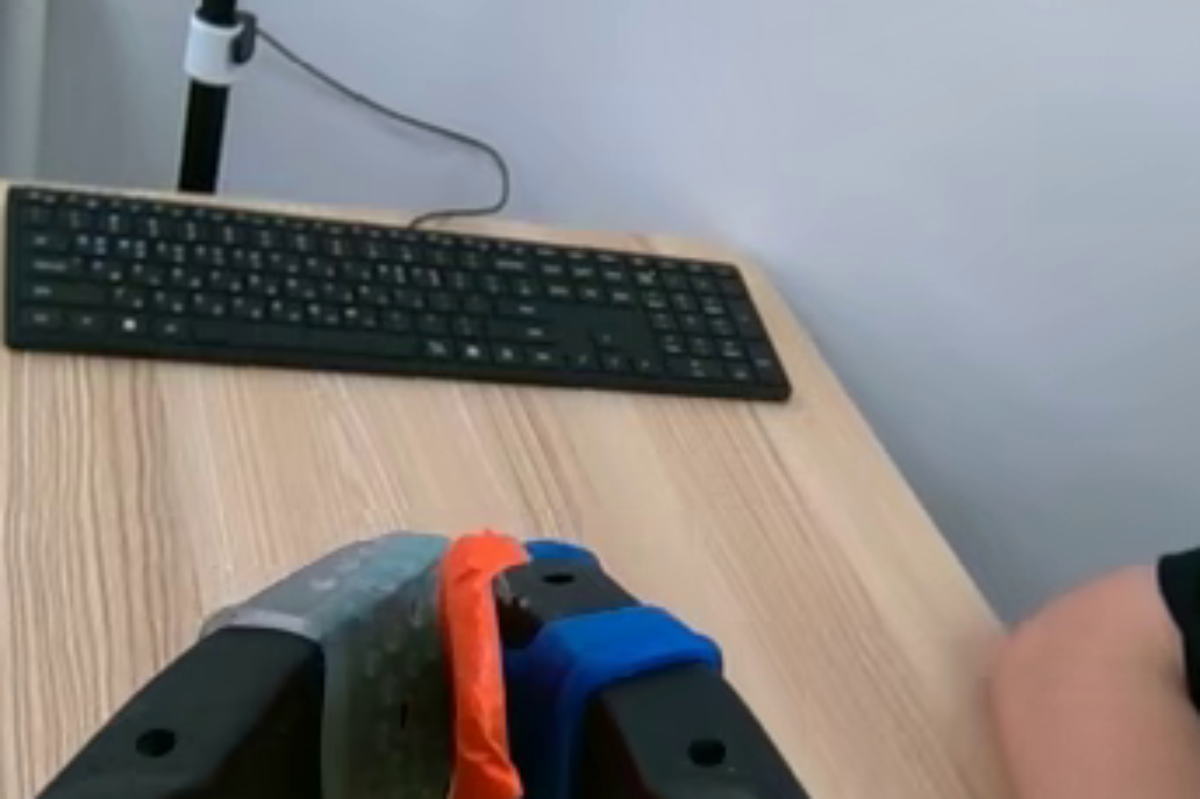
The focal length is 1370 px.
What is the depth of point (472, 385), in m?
0.710
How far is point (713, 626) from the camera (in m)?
0.634
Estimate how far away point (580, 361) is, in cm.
73.5
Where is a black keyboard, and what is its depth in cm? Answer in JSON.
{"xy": [113, 277], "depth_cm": 66.3}
